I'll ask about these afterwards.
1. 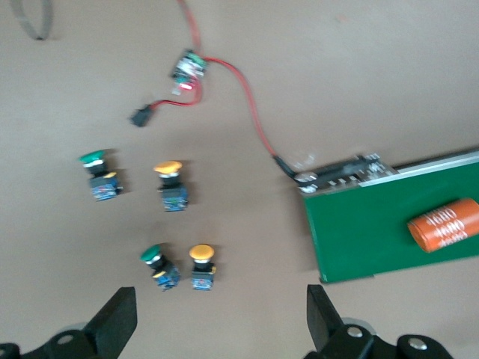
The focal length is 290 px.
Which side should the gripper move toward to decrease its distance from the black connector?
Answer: left
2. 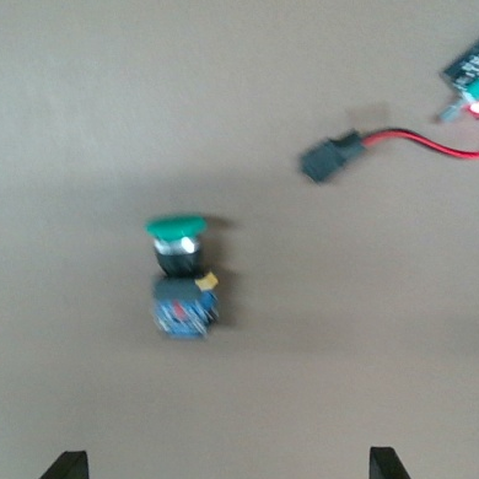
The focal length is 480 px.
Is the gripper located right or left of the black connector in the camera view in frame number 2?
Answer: left
